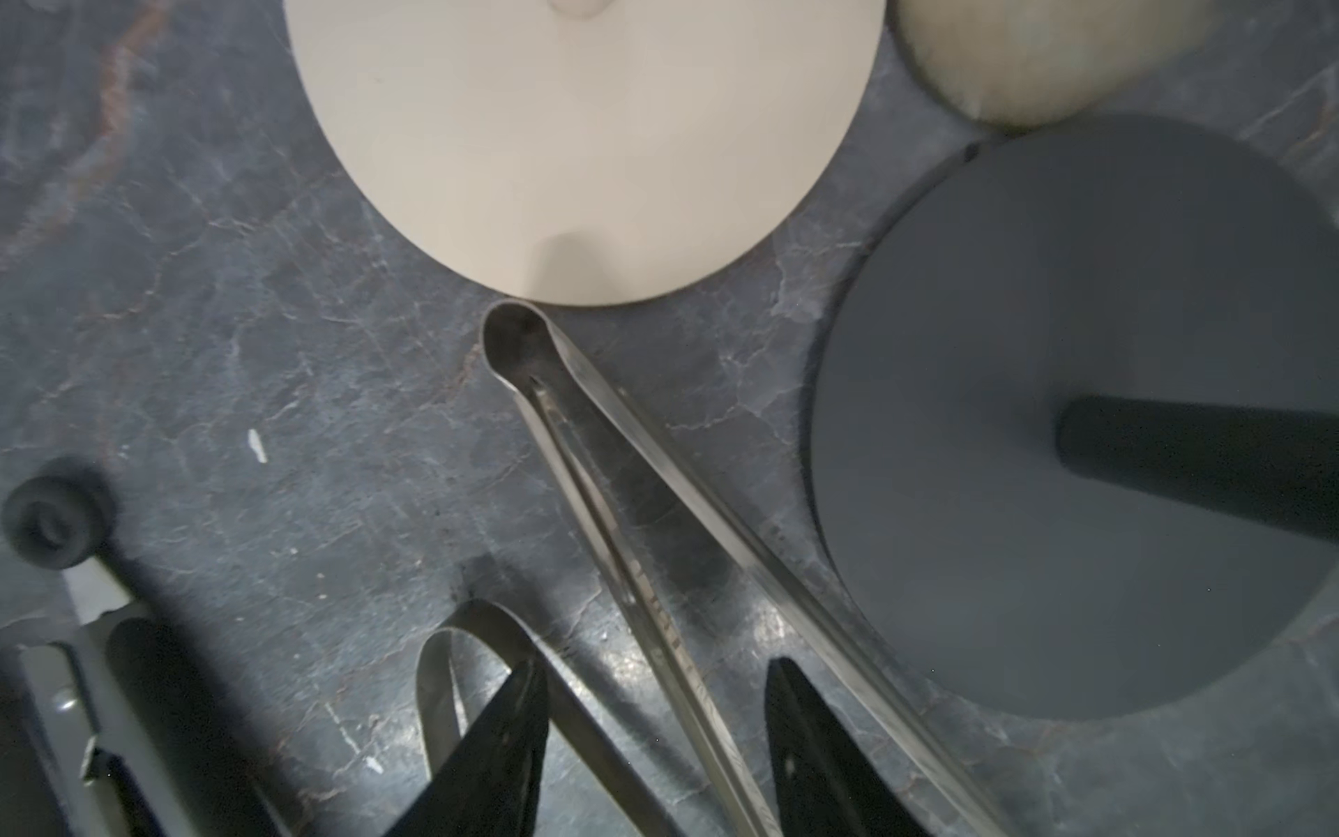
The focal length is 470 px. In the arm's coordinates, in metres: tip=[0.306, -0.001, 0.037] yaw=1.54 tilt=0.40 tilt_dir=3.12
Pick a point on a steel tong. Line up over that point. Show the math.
Steel tong: at (657, 608)
Going straight down, the gripper lands at: (658, 612)
Offset right in the image ≈ -0.001 m
Offset up in the image ≈ 0.000 m
Image right, in the arm's axes = (cos(yaw), sin(yaw)) = (cos(1.54), sin(1.54)) = (0.031, 1.000)
Image up, in the arm's axes = (-sin(yaw), cos(yaw)) = (-1.000, 0.031)
Move = offset right × image right + offset up × image up = -0.001 × (0.031, 1.000) + 0.000 × (-1.000, 0.031) = (0.000, -0.001) m
Target = tip + move = (0.306, -0.001) + (0.000, -0.001) = (0.306, -0.002) m
Distance to move = √(0.000² + (-0.001)²) = 0.001 m
Lined up already (within 0.02 m)? 0.001 < 0.02, so yes
